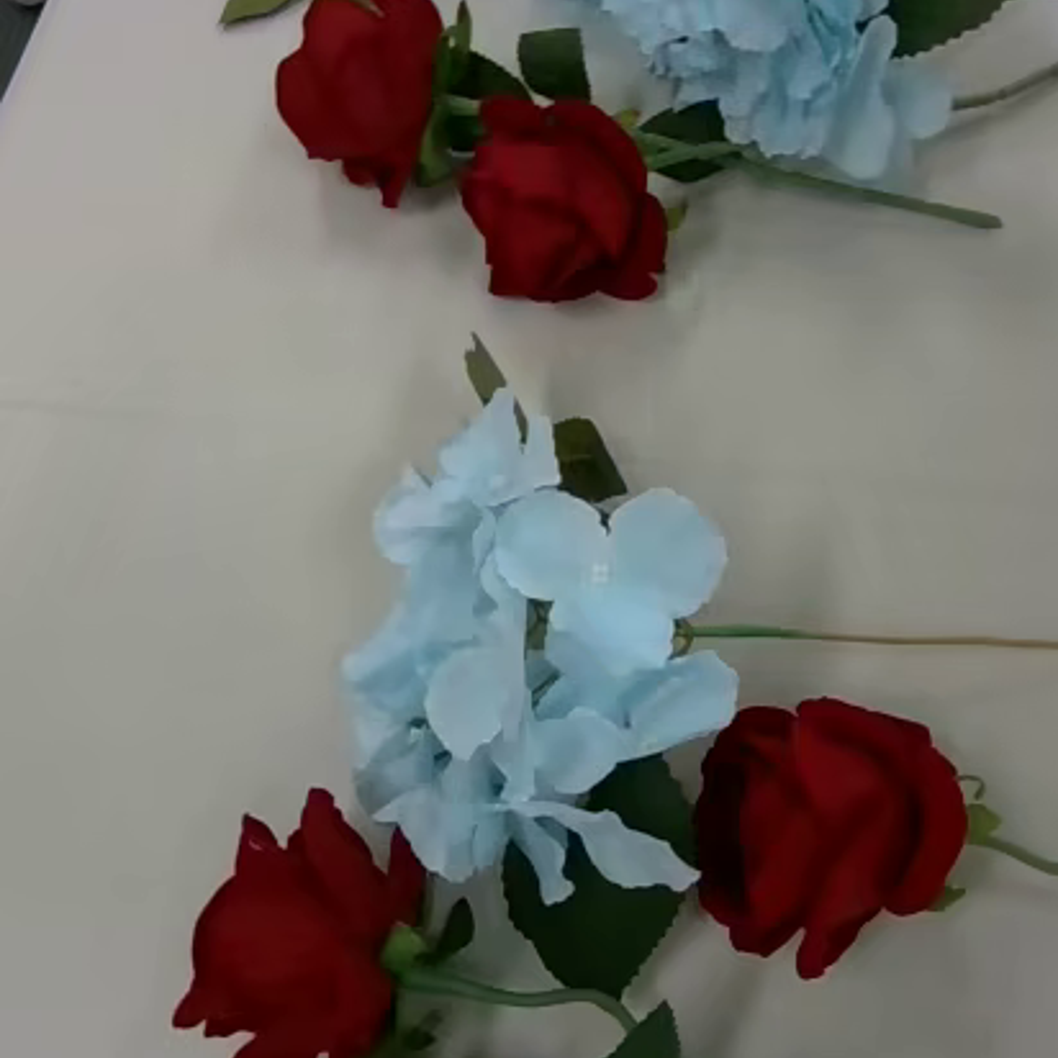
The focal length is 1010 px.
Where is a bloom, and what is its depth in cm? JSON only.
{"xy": [828, 823], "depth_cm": 29.1}
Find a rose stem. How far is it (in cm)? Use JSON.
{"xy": [435, 984], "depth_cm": 31.0}
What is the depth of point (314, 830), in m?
0.304
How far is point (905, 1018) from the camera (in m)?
0.326
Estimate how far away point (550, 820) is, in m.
0.302
